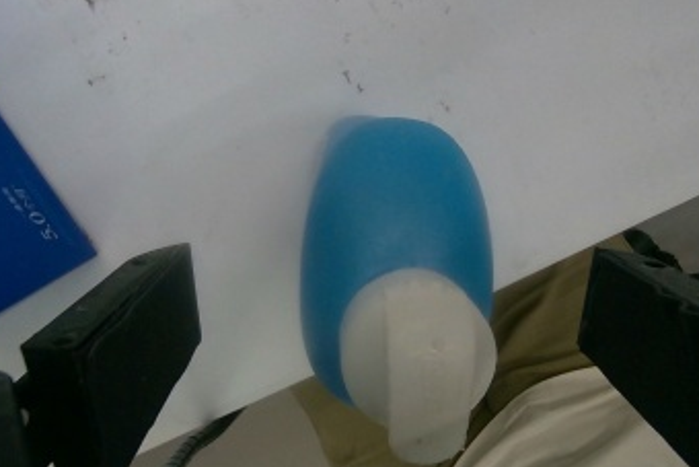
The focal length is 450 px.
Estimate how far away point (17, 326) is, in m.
0.281
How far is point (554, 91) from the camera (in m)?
0.264
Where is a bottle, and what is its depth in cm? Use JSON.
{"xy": [397, 256], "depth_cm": 10.3}
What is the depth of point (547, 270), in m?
0.400
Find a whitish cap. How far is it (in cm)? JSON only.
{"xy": [418, 358], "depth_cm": 8.4}
